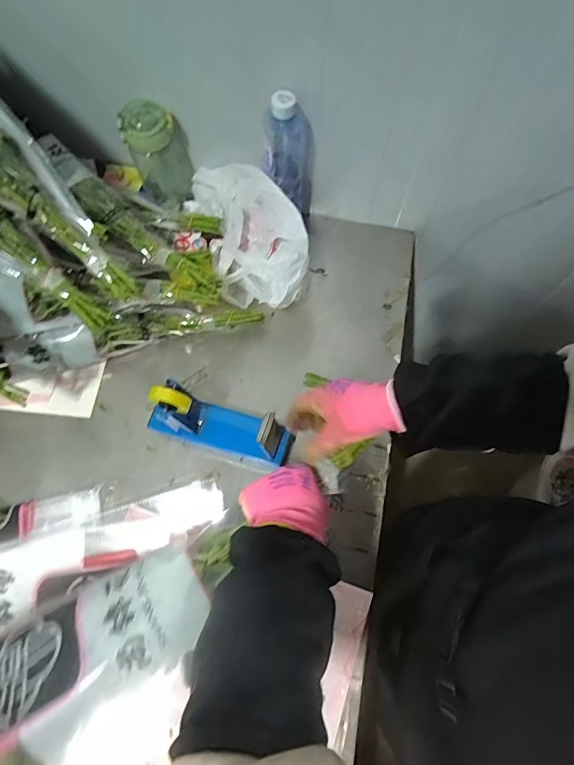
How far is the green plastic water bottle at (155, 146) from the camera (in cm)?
69.1
